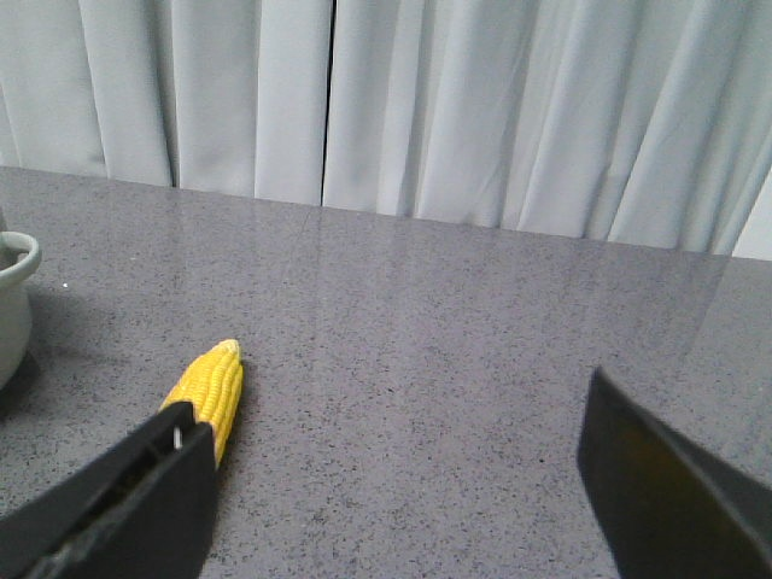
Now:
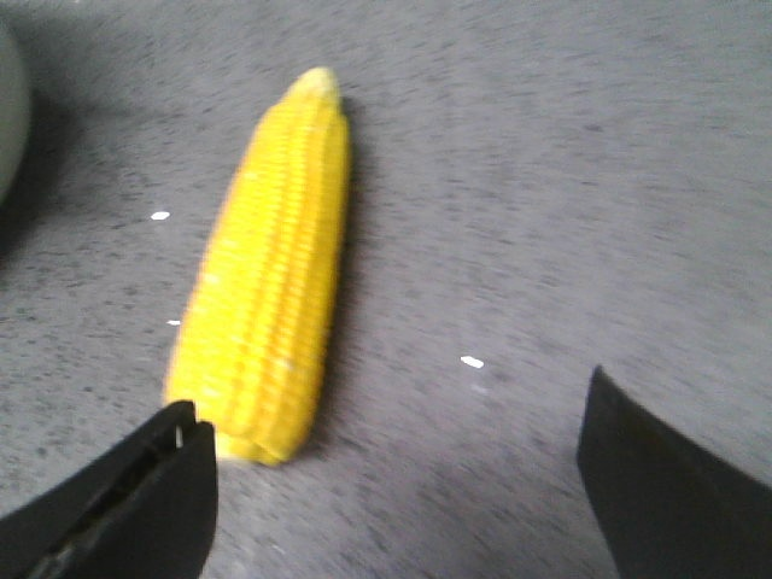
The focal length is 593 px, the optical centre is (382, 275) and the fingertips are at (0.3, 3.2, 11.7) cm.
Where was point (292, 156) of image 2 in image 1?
[211, 379]
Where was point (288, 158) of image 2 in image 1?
[209, 380]
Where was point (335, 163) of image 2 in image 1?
[236, 388]
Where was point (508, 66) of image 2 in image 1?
[345, 353]
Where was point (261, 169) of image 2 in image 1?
[190, 384]
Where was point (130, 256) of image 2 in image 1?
[76, 442]
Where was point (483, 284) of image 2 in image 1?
[314, 468]
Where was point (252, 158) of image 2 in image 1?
[185, 379]
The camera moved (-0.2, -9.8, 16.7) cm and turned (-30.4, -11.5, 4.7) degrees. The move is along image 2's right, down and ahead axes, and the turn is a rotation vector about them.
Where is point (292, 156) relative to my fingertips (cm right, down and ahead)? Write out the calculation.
In image 1: (211, 379)
Lens distortion: small
Without the rotation = (211, 379) rotated by (30.4, 11.5, -4.7) degrees = (328, 64)
Shift in y = 64 − 156 = -92 px
Pixels from centre = 64 − 275 = -211 px
Depth = (focal length × move down − pixels from centre × move ahead) ÷ shift = (593 × (-9.8) − (-211) × 16.7) ÷ (-92) = (-5811.4 − (-3523.7)) ÷ (-92) = -2287.7 ÷ (-92) = 24.9 cm
Right of the camera = (x − centre x) × depth ÷ focal length = (292 − 382) × 24.9 ÷ 593 = -3.8 cm
Down from the camera = (y − centre y) × depth ÷ focal length = (156 − 275) × 24.9 ÷ 593 = -5.0 cm
From the fingertips = (right, down, depth) − fingertips = (-3.8, -5.0, 24.9) − (0.3, 3.2, 11.7) = (-4.1, -8.2, 13.2) cm
Between the fingers? no
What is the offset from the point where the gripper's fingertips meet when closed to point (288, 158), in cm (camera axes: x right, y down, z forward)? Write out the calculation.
In image 1: (209, 380)
Lens distortion: small
Without the rotation = (209, 380) rotated by (30.4, 11.5, -4.7) degrees = (326, 66)
Shift in y = 66 − 158 = -92 px
Pixels from centre = 66 − 275 = -209 px
Depth = (focal length × move down − pixels from centre × move ahead) ÷ shift = (593 × (-9.8) − (-209) × 16.7) ÷ (-92) = (-5811.4 − (-3490.3)) ÷ (-92) = -2321.1 ÷ (-92) = 25.2 cm
Right of the camera = (x − centre x) × depth ÷ focal length = (288 − 382) × 25.2 ÷ 593 = -4.0 cm
Down from the camera = (y − centre y) × depth ÷ focal length = (158 − 275) × 25.2 ÷ 593 = -5.0 cm
From the fingertips = (right, down, depth) − fingertips = (-4.0, -5.0, 25.2) − (0.3, 3.2, 11.7) = (-4.3, -8.2, 13.5) cm
Between the fingers? no
